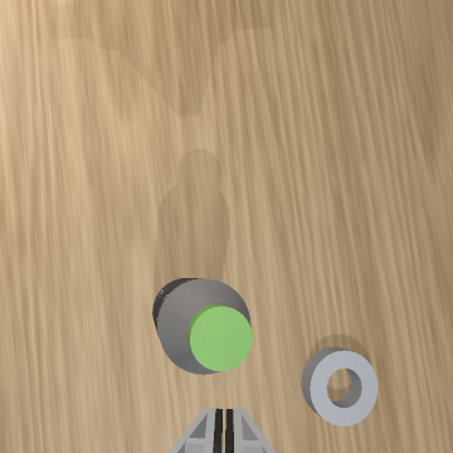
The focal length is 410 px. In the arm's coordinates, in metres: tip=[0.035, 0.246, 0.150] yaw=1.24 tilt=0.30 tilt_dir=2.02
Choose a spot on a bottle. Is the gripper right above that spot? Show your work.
Bottle: at (208, 329)
Spot straight below the gripper: (187, 358)
Offset right in the picture ≈ 0.005 m
Offset up in the picture ≈ 0.019 m
Picture right, in the arm's axes = (cos(yaw), sin(yaw)) = (cos(1.24), sin(1.24)) = (0.325, 0.946)
Picture up, in the arm's axes = (-sin(yaw), cos(yaw)) = (-0.946, 0.325)
Move = offset right × picture right + offset up × picture up = 0.005 × (0.325, 0.946) + 0.019 × (-0.946, 0.325) = (-0.016, 0.011) m
New position = tip + move = (0.035, 0.246) + (-0.016, 0.011) = (0.019, 0.257) m
Distance to move = √((-0.016)² + 0.011²) = 0.019 m
Lined up (within 0.02 m)? 0.019 < 0.02, so yes
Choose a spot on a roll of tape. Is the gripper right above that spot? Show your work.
Roll of tape: at (356, 393)
Spot straight below the gripper: (187, 358)
Offset right in the picture ≈ 0.160 m
Offset up in the picture ≈ -0.052 m
Picture right, in the arm's axes = (cos(yaw), sin(yaw)) = (cos(1.24), sin(1.24)) = (0.325, 0.946)
Picture up, in the arm's axes = (-sin(yaw), cos(yaw)) = (-0.946, 0.325)
Move = offset right × picture right + offset up × picture up = 0.160 × (0.325, 0.946) + (-0.052) × (-0.946, 0.325) = (0.101, 0.134) m
New position = tip + move = (0.035, 0.246) + (0.101, 0.134) = (0.136, 0.380) m
Distance to move = √(0.101² + 0.134²) = 0.168 m
Lined up (within 0.02 m)? 0.168 ≥ 0.02, so no
